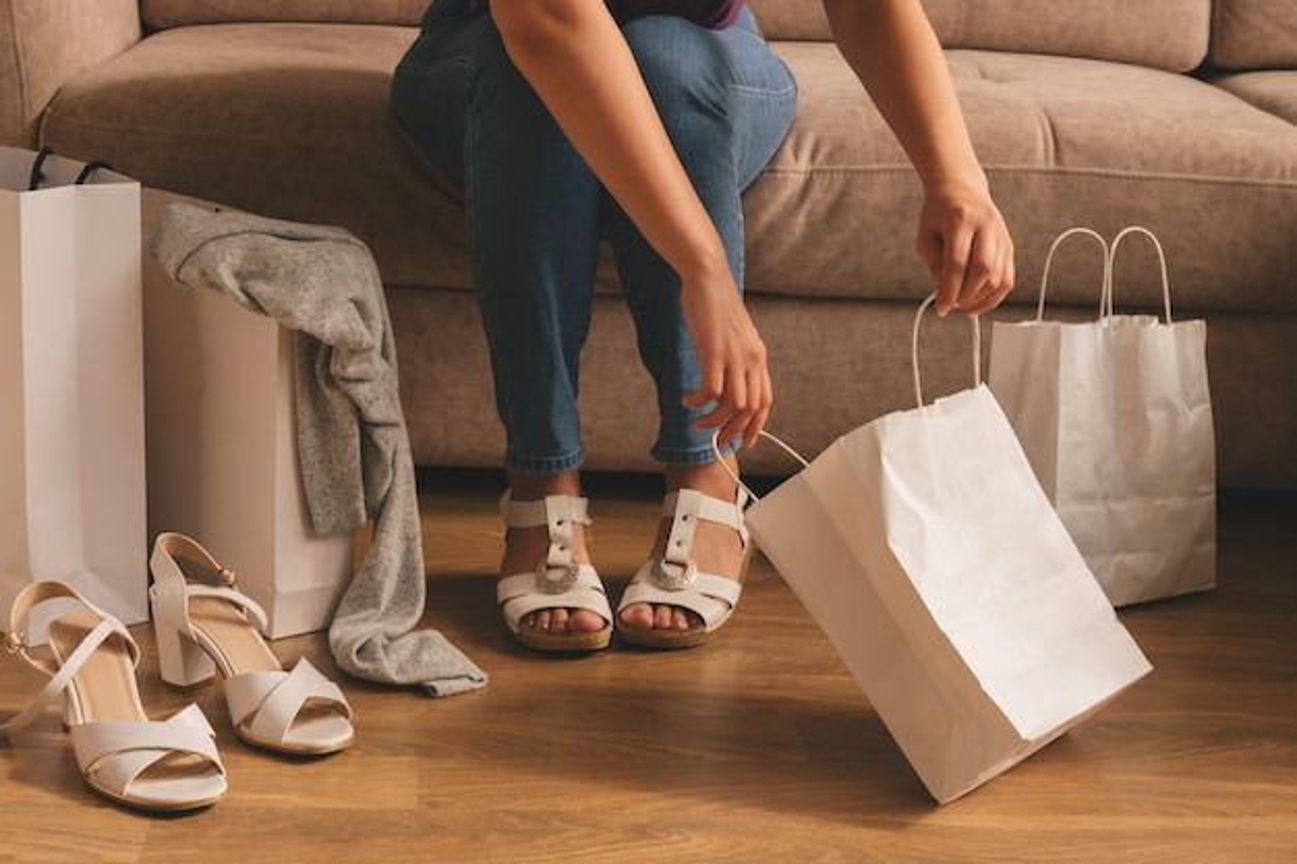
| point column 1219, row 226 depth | 264cm |
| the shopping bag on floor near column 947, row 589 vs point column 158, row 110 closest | the shopping bag on floor near column 947, row 589 |
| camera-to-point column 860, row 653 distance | 216cm |
